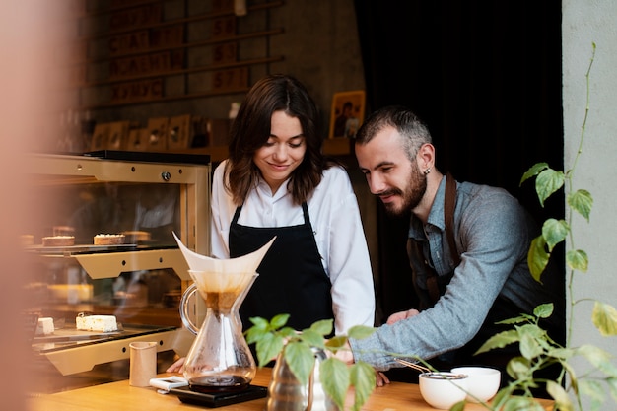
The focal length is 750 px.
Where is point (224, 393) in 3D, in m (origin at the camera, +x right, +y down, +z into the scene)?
(-0.17, 0.38, 1.54)

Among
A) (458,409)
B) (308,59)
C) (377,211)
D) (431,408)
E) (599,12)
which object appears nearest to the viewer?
(458,409)

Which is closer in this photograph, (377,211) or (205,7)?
(377,211)

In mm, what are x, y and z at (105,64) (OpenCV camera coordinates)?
(-1531, -1065, 5695)

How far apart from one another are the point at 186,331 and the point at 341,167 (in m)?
0.65

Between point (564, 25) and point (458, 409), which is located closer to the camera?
point (458, 409)

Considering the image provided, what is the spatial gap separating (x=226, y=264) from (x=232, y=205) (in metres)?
0.77

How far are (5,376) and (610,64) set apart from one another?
1834 millimetres

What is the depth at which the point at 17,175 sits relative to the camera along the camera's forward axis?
1.11ft

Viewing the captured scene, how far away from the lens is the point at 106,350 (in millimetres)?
1857

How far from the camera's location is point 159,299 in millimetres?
2098

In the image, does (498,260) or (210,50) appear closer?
(498,260)

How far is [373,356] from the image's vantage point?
1.81m

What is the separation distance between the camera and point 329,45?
4.58 meters

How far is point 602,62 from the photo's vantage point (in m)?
1.90

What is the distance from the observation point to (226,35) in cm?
498

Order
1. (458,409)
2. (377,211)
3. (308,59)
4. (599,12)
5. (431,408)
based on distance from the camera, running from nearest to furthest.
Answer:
(458,409) → (431,408) → (599,12) → (377,211) → (308,59)

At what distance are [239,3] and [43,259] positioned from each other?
3.44 metres

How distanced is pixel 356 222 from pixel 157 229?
1.81 feet

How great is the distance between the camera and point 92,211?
79.1 inches

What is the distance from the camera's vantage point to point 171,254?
81.5 inches

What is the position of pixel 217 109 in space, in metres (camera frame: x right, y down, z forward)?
(-0.61, -0.64, 5.04)

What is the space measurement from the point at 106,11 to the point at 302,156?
4.07 meters
